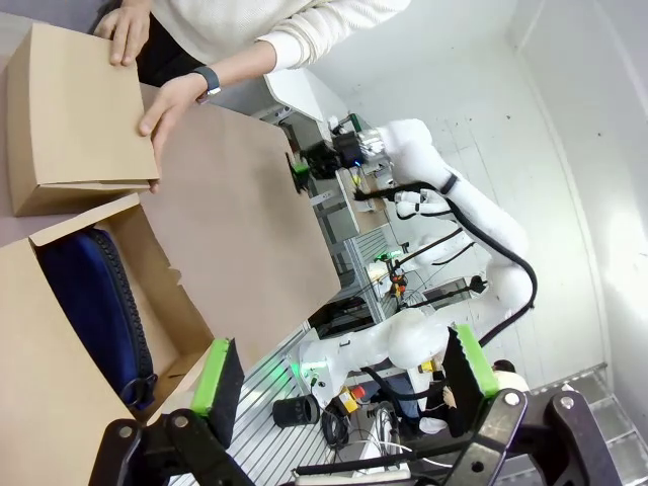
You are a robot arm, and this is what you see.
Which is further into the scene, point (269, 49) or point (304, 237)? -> Point (304, 237)
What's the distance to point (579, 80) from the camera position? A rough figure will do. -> Around 200 cm
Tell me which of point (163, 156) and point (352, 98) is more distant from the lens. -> Point (352, 98)
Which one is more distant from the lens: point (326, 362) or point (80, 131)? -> Point (326, 362)
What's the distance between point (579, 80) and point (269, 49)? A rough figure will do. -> Around 256 cm
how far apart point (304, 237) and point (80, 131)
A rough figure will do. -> Around 78 cm
